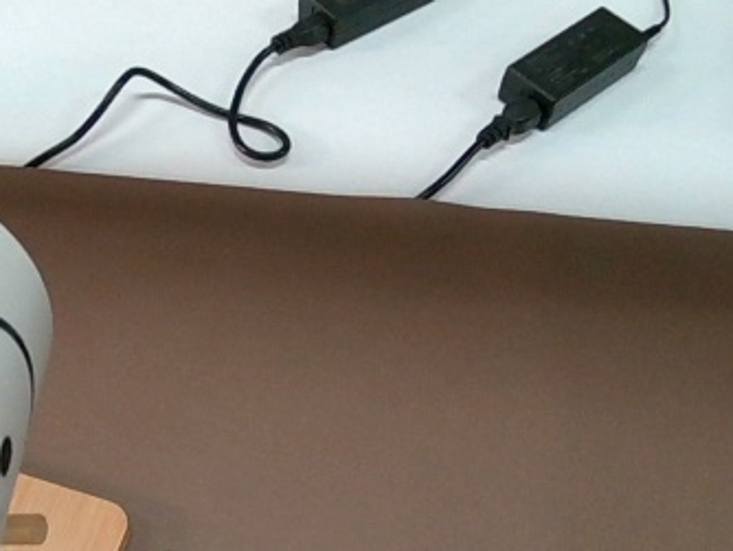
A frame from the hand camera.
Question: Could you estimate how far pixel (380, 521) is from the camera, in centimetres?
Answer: 43.6

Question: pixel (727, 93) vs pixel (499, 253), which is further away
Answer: pixel (727, 93)

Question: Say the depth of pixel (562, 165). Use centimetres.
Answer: 61.7

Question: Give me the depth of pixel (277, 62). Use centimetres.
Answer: 64.0

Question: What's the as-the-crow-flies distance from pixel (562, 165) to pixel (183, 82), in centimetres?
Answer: 27.6

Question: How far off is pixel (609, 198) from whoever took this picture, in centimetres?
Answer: 60.5

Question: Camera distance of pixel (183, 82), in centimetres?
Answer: 61.6

